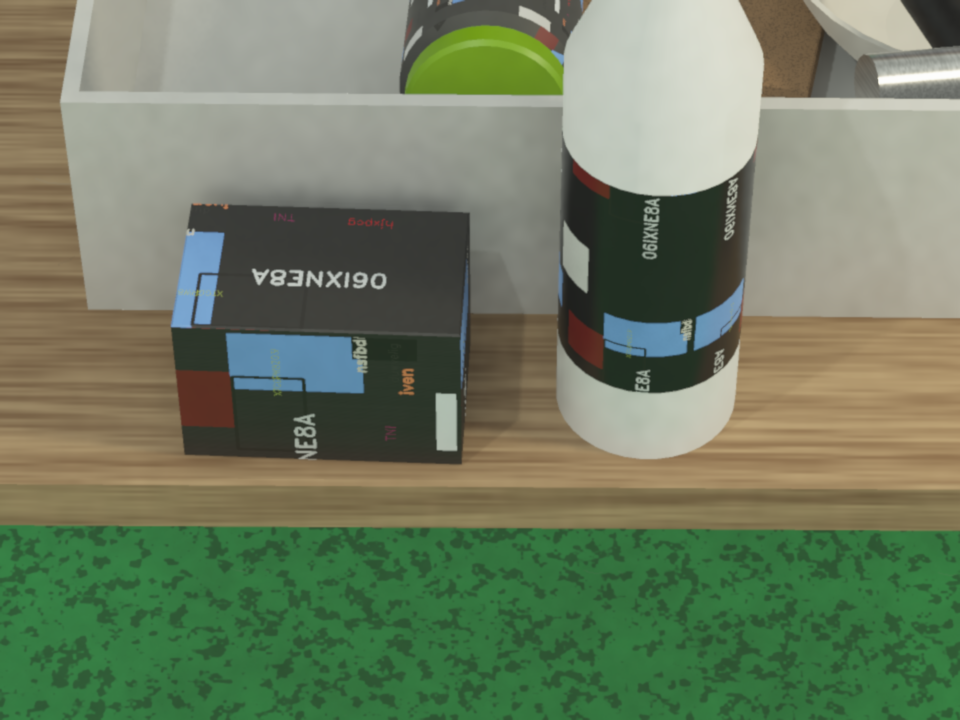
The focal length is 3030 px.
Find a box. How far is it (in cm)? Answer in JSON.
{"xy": [323, 333], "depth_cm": 120.7}
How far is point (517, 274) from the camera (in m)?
1.30
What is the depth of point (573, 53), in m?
1.15
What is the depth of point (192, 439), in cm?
125.7
